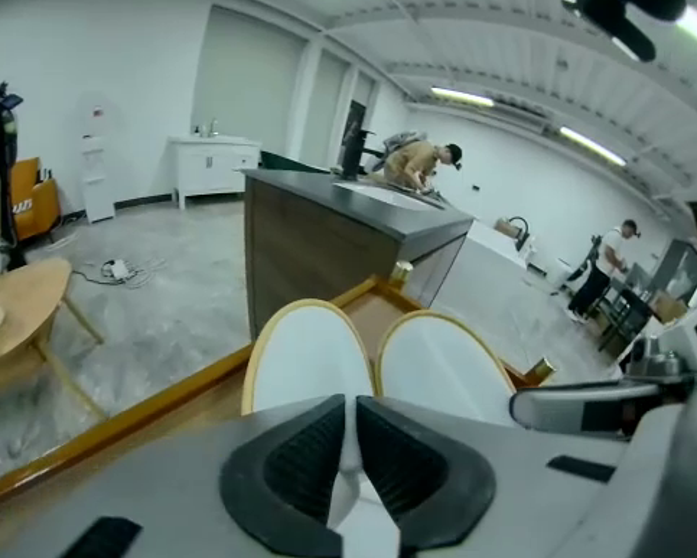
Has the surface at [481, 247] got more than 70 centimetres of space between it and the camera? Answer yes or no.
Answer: yes
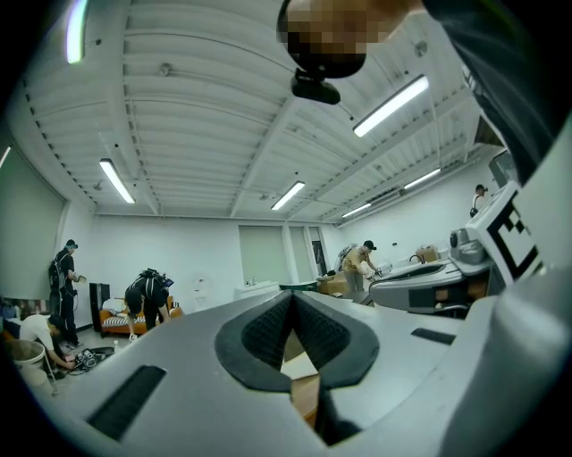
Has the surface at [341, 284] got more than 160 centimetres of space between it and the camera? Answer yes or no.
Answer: yes
